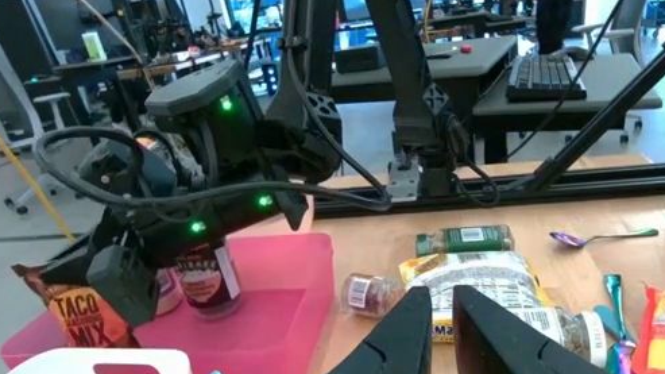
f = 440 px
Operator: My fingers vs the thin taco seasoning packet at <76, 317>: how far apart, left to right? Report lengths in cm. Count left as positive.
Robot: +29.5
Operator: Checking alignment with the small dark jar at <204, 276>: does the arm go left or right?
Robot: left
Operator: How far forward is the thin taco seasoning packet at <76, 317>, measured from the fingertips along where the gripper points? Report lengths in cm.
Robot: 23.5
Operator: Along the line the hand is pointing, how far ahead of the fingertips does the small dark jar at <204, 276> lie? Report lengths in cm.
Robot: 30.5
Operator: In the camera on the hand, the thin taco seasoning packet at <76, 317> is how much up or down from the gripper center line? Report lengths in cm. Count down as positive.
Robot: +15.5
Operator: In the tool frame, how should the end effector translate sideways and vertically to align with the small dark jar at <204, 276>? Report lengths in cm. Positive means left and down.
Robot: (+20.8, +14.9)
